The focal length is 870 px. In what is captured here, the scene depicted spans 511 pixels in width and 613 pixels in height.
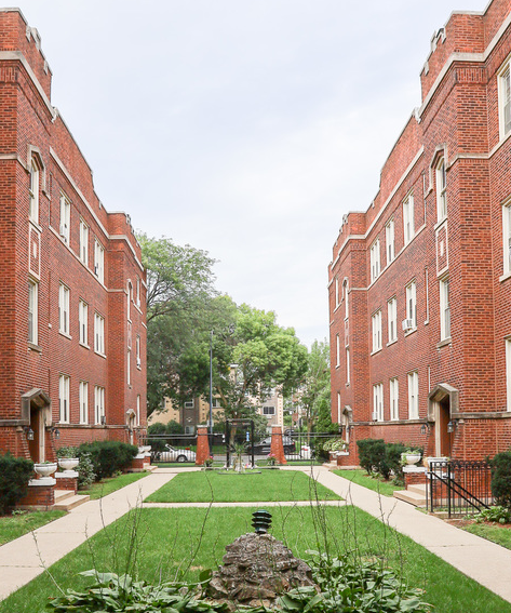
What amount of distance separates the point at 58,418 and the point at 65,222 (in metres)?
6.23

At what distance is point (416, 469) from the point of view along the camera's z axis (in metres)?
22.3

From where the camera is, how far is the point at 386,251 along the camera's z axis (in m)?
32.4

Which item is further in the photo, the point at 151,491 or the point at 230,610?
the point at 151,491

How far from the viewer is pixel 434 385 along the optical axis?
22.0 metres

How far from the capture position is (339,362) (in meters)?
42.9

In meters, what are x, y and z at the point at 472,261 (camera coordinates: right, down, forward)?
(4.82, -1.01, 19.21)

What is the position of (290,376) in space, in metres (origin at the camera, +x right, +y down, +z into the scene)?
(2.83, 5.72, 71.29)

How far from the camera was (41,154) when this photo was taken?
21772mm

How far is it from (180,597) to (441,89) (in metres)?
17.1

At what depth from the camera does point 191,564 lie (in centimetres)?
994

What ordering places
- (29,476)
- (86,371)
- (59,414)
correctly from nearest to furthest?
(29,476) < (59,414) < (86,371)

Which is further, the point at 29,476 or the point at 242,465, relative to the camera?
the point at 242,465

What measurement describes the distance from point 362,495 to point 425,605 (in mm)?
14896

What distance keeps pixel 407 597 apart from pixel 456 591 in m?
2.74

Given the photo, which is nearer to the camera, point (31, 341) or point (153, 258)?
point (31, 341)

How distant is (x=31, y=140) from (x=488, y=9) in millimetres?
11038

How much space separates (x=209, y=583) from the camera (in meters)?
6.81

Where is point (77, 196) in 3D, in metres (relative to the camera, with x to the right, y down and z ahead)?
(-5.79, -3.59, 28.07)

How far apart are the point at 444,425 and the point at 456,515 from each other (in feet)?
18.1

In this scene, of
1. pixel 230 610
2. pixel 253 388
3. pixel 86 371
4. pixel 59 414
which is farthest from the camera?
pixel 253 388

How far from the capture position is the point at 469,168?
19271 millimetres

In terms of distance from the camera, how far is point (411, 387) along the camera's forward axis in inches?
1053
